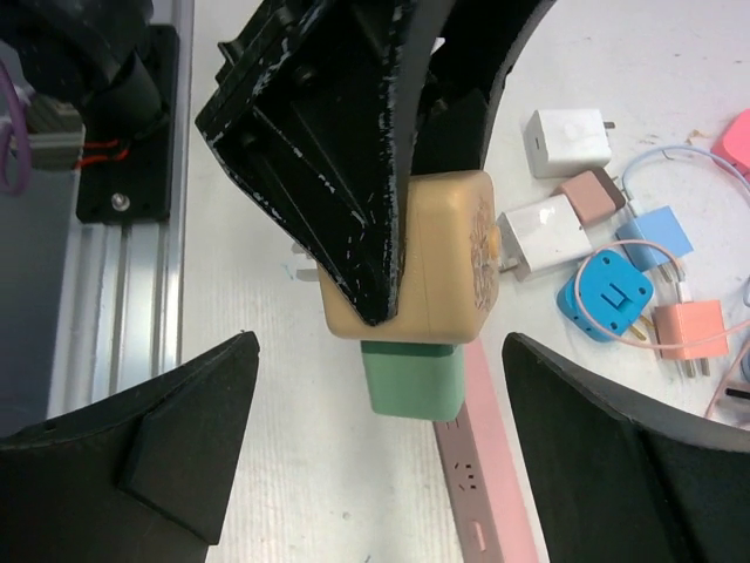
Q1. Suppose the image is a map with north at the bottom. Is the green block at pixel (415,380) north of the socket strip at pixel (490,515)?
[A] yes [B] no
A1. B

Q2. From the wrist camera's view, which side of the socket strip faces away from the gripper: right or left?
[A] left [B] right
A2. B

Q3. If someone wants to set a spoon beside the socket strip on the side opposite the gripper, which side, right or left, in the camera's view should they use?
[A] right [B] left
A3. A

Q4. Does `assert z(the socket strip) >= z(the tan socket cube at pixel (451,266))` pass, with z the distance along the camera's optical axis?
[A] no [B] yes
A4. B

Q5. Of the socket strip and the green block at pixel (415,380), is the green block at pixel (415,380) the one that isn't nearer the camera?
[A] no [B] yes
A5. A

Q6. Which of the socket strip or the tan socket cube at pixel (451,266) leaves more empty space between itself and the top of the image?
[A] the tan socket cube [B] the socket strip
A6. B

